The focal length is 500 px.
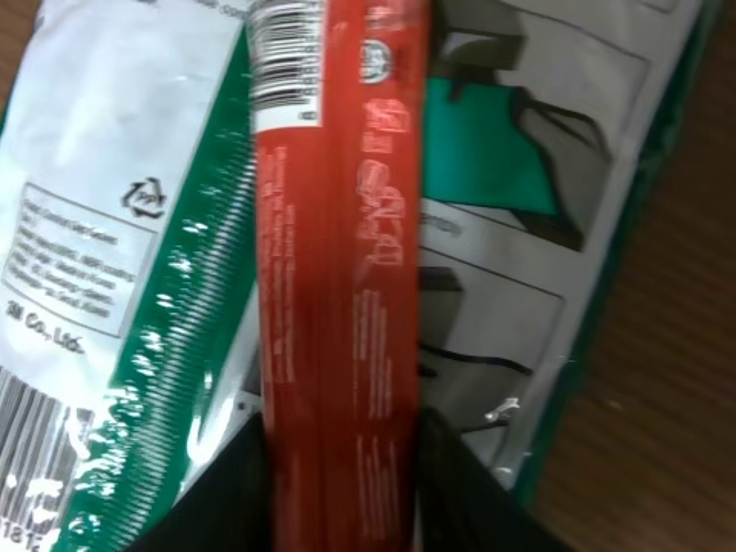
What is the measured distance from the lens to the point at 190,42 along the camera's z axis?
0.320 feet

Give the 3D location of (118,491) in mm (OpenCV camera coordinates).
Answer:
(-49, 42, 94)

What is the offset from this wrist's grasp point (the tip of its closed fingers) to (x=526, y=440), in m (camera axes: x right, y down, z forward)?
(0.037, -0.003, 0.001)

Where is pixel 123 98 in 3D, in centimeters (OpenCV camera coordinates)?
(-5.0, -3.6, 9.9)

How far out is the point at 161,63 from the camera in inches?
3.86

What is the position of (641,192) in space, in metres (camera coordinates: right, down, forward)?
(0.052, -0.016, 0.097)

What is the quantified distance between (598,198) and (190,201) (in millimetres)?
77

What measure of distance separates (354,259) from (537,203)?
0.119 feet

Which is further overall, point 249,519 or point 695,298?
point 695,298

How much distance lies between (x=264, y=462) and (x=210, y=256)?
3.9 centimetres

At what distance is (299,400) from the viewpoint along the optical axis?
0.268ft

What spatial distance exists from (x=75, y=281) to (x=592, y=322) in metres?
0.102

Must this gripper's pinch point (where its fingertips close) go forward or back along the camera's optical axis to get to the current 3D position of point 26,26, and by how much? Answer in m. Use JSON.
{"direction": "forward", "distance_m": 0.020}

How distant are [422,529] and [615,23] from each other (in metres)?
0.097

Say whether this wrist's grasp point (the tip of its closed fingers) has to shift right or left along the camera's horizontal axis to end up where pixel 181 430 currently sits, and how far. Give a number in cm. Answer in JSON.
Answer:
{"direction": "left", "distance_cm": 2.9}

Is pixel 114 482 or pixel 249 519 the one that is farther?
pixel 114 482

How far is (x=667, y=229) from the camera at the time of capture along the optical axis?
0.103 meters

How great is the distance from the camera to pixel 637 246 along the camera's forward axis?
0.103m

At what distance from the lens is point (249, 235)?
3.72 inches

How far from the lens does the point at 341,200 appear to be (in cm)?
8.4

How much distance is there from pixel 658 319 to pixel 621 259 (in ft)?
0.045

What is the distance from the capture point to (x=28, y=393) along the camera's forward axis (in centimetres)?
9.8

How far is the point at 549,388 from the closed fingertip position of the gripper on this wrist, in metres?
0.043

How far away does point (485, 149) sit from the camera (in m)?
0.093
